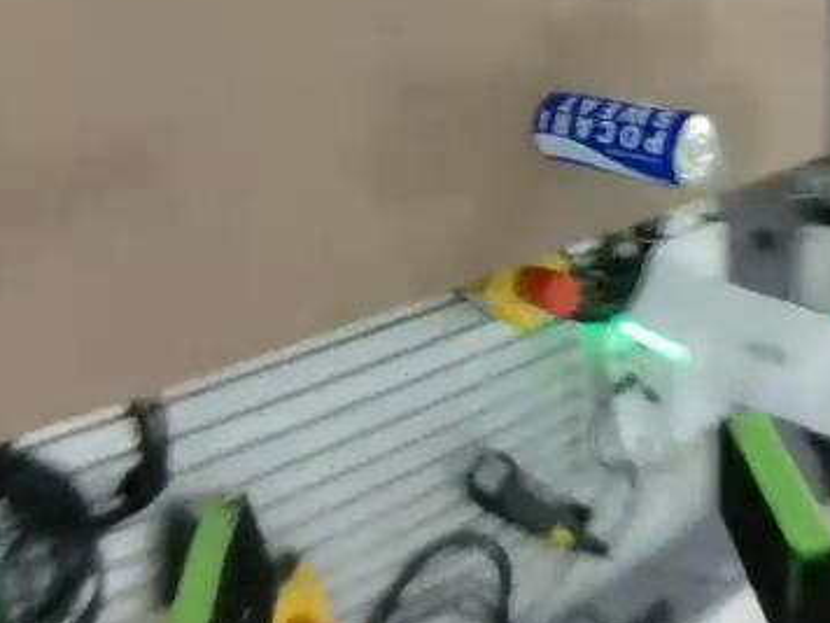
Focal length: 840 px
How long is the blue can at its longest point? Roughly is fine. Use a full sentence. In the real world, the longest dimension of the blue can is about 14 cm.
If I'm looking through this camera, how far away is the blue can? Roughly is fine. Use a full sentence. The depth at the blue can is 56 cm.
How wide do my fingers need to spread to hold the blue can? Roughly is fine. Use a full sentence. The width of the blue can is 5 cm.
